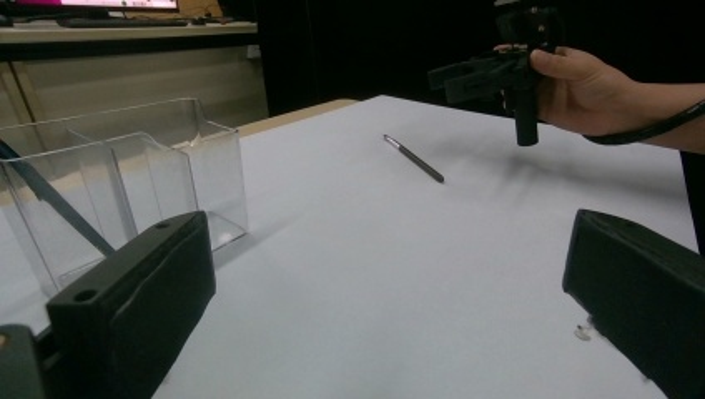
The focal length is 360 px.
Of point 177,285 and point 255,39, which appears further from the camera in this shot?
point 255,39

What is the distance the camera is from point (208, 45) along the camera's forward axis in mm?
1219

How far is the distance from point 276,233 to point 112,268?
0.764 feet

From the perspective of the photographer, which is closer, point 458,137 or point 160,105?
point 160,105

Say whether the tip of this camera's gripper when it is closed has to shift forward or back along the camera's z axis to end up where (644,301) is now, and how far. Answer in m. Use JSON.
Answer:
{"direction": "back", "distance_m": 0.047}

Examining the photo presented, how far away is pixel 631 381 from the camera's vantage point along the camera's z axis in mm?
187

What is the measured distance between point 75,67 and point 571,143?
5.012ft

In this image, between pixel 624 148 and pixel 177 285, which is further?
pixel 624 148

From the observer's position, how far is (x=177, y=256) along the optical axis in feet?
0.251

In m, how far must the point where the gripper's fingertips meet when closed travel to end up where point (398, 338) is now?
0.119

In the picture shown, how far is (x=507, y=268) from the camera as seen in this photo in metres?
0.266

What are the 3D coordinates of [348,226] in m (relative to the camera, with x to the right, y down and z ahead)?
(-0.004, 0.024, 0.310)

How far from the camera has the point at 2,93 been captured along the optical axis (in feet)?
3.642

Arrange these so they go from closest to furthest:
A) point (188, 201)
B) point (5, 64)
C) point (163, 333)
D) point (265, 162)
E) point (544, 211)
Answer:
point (163, 333) → point (188, 201) → point (544, 211) → point (265, 162) → point (5, 64)

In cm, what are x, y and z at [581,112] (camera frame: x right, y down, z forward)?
(23.6, -9.0, 37.1)

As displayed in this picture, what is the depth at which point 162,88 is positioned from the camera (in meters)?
1.532

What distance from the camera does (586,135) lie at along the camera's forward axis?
0.382 meters

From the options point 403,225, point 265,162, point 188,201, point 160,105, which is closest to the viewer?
point 188,201

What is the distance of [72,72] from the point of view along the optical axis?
1.244m

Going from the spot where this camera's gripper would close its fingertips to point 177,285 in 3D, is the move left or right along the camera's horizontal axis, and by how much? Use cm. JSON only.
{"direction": "left", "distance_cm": 4.7}

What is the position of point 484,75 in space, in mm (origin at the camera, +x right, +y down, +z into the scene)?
(128, -121, 352)

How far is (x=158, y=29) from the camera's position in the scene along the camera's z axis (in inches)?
55.96

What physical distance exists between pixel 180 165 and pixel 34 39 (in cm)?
131.7

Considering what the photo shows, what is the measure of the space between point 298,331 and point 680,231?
0.341 meters

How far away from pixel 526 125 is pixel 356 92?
1287mm

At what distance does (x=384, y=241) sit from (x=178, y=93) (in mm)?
1624

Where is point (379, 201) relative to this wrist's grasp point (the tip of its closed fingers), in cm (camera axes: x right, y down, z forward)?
(1.6, -0.5, 23.6)
